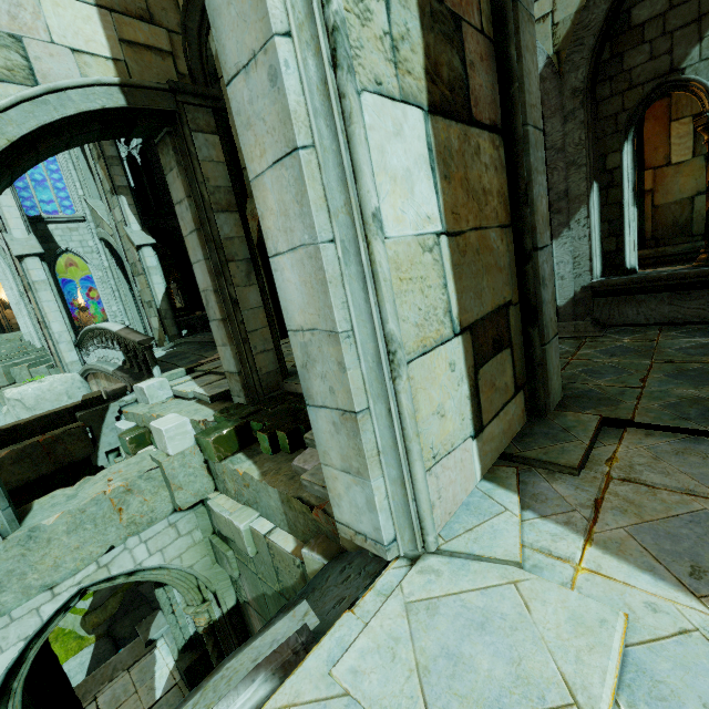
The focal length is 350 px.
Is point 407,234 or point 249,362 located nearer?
point 407,234

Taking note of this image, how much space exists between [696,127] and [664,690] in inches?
239

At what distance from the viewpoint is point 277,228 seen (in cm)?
185

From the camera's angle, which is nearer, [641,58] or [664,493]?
[664,493]

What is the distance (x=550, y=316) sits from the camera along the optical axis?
331 cm

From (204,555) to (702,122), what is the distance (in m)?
8.85

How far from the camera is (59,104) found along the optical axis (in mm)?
4070

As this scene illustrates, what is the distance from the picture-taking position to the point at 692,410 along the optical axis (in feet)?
9.70

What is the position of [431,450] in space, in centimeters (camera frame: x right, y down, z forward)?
(47, 58, 214)

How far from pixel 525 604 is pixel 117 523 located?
4.86 meters

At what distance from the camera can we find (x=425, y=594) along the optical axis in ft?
6.13

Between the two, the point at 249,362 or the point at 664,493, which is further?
the point at 249,362

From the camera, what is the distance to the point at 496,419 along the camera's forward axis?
9.28 feet

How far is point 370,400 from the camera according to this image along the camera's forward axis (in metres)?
1.87

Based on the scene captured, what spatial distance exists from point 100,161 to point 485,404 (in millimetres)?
21018

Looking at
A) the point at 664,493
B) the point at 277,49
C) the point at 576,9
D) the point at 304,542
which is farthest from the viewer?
the point at 576,9

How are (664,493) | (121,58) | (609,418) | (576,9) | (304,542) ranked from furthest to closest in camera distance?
(576,9), (121,58), (304,542), (609,418), (664,493)

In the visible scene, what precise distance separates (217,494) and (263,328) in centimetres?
266

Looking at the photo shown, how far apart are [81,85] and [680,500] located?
22.7ft

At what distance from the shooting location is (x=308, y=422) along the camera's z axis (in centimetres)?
459

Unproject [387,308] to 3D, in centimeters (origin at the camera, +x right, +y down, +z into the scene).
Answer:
(16, -23, 175)

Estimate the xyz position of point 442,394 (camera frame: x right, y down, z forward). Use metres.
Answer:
(0.55, 0.25, 2.23)

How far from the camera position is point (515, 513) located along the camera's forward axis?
7.35 feet
